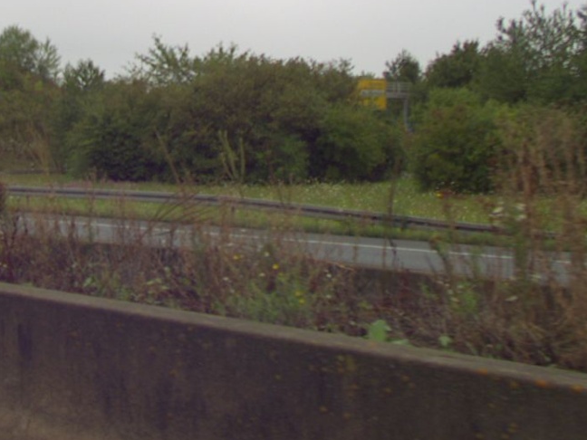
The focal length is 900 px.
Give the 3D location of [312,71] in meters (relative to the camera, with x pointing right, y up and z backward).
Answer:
(1.31, 8.18, -51.58)

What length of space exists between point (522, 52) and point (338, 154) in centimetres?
3879

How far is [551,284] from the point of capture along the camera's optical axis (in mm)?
13113

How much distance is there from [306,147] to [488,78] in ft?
141

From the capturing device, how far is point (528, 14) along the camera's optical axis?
7494cm

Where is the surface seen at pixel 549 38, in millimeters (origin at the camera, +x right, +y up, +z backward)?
(19609, 13908, -74839)

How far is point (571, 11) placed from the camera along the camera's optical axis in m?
76.3

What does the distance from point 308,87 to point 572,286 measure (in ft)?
104

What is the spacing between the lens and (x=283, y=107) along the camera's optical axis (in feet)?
133

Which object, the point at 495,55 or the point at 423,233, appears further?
the point at 495,55

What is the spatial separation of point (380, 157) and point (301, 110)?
14.5 ft

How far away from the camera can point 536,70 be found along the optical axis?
76600mm

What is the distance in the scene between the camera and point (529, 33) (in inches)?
2962

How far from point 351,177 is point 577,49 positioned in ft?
118

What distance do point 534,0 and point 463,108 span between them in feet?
139

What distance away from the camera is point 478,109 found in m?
39.7

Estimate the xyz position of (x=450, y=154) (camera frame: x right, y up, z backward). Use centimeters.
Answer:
(588, 252, -3595)

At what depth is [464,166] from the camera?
3598cm

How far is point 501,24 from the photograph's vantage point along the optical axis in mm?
77067
